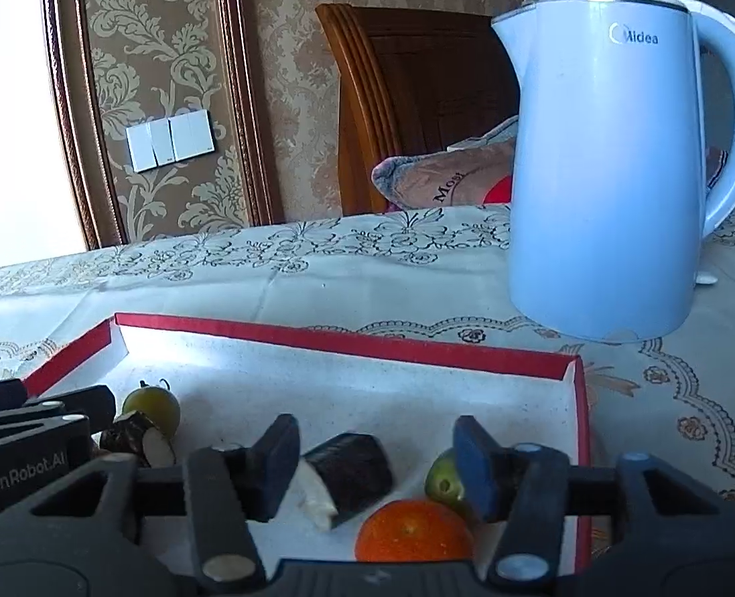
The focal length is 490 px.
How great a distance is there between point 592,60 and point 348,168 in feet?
3.233

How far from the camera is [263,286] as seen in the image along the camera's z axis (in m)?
0.437

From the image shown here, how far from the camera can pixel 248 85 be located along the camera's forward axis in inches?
38.35

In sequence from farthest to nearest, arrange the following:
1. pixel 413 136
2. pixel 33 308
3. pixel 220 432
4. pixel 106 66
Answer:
pixel 413 136 → pixel 106 66 → pixel 33 308 → pixel 220 432

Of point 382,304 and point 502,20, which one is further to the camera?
point 382,304

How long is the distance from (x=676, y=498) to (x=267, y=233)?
0.546 m

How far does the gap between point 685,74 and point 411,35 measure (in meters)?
1.118

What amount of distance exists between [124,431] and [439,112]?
1.240m

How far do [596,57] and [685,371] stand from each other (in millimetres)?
201

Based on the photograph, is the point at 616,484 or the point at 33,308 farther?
the point at 33,308

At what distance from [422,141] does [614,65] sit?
40.24 inches

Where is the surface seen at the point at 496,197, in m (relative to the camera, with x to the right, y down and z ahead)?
(0.253, -0.199, 0.951)

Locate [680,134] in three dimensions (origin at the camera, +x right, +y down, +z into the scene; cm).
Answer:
(19.7, -10.5, 25.9)

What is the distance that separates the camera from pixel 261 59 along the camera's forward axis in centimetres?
102.7

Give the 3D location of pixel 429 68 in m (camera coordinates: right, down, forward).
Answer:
(0.167, -0.623, 1.245)

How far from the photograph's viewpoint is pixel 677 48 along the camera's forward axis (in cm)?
23.5

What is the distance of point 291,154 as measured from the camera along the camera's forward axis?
3.794ft

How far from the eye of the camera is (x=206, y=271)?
0.490 m

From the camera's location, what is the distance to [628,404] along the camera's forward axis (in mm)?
249

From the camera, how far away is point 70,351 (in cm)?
30.3

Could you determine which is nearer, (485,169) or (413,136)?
(485,169)

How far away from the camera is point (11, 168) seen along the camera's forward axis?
73.4cm

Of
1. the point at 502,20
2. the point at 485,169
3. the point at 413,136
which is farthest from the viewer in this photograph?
the point at 413,136
